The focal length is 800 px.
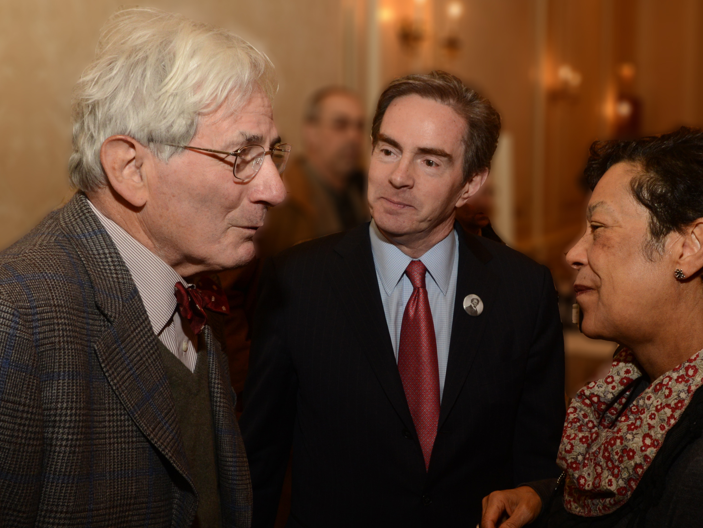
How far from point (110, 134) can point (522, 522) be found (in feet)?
3.06

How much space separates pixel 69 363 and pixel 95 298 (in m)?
0.11

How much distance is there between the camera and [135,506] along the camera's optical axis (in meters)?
1.16

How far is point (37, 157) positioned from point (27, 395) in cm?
203

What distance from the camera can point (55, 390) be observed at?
3.53 ft

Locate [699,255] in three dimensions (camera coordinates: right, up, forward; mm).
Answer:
(553, 14, 1231)

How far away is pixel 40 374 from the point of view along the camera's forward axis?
3.49 feet

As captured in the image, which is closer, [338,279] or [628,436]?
[628,436]

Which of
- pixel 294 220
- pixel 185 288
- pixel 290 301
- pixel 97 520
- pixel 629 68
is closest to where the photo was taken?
pixel 97 520

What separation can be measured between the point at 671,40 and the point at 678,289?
37.9 feet

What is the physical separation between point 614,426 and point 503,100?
602 centimetres

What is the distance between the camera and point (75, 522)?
110 centimetres

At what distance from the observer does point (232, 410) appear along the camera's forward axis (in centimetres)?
138

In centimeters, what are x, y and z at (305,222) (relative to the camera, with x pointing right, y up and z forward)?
(-19, 17, 334)

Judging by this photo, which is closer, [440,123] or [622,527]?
[622,527]

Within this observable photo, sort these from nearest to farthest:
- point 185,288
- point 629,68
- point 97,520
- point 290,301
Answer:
point 97,520
point 185,288
point 290,301
point 629,68

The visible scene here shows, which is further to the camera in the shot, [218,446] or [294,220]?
[294,220]

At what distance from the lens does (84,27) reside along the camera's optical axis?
2.99 metres

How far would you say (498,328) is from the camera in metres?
1.58

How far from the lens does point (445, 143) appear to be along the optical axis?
162 cm

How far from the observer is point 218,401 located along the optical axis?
138cm

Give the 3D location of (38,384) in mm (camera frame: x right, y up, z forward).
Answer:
(-397, -153, 1061)

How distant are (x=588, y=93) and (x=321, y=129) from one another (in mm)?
6809
